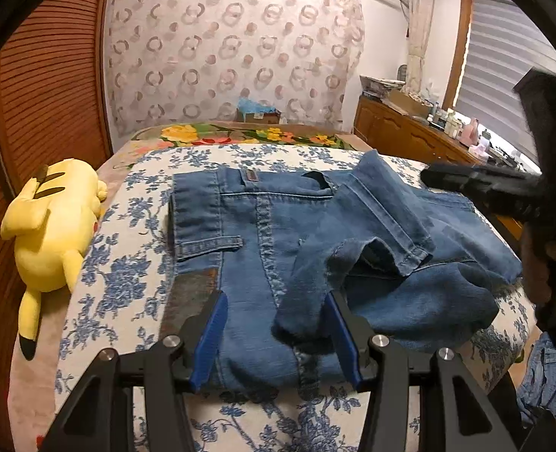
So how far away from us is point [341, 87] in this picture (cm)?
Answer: 189.5 centimetres
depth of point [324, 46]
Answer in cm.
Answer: 160.6 centimetres
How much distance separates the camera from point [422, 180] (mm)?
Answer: 160 millimetres
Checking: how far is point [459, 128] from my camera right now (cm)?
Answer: 124.5 centimetres
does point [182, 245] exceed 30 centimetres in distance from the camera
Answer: No
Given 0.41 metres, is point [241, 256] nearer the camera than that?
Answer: Yes
